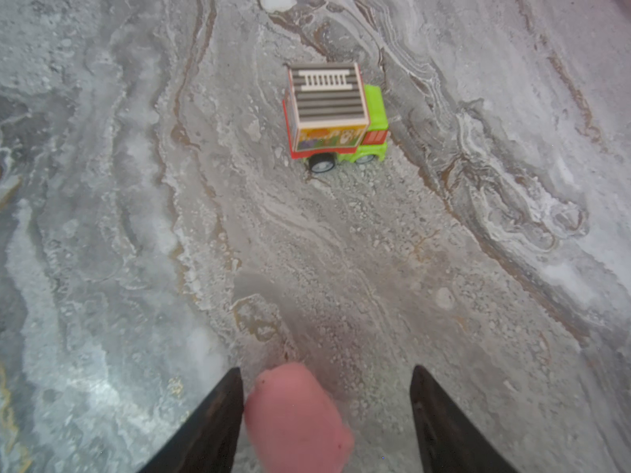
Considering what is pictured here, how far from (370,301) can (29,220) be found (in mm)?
149

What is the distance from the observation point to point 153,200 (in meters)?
0.120

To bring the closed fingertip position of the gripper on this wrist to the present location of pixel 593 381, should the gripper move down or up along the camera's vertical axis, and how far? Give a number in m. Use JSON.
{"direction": "down", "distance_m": 0.025}

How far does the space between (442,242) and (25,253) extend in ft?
0.612

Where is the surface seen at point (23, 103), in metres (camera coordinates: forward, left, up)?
(0.118, 0.126, 0.054)

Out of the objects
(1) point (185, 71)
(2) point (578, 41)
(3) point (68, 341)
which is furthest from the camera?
(2) point (578, 41)

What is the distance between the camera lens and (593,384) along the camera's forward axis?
0.142 meters

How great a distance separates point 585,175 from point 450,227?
106 mm

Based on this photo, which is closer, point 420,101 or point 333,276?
point 333,276

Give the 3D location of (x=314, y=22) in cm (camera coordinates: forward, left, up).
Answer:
(14.8, 0.0, 11.3)

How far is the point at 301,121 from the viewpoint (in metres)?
0.098

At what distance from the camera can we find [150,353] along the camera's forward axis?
11.1 cm

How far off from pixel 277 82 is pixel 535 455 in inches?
8.67

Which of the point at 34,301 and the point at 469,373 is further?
the point at 469,373

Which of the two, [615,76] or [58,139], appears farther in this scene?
[615,76]

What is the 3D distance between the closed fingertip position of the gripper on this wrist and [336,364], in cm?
2.8

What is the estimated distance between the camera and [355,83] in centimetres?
10.4

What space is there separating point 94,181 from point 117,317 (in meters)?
0.055

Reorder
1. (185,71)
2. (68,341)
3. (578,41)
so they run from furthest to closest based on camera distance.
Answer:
(578,41), (185,71), (68,341)

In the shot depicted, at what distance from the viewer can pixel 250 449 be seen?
0.112 m

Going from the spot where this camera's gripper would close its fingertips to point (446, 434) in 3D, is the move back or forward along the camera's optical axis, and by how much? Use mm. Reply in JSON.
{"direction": "back", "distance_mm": 25}

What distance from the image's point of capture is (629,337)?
0.150 meters

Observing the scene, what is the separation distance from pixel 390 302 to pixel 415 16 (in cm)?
16.3

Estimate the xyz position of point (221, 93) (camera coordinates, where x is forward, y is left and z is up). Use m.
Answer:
(0.133, 0.046, 0.067)

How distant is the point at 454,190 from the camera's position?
14.6 cm

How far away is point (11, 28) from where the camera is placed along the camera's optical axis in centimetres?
12.1

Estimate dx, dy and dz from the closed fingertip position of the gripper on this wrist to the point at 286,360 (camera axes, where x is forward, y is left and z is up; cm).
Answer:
(2.3, 1.6, -0.2)
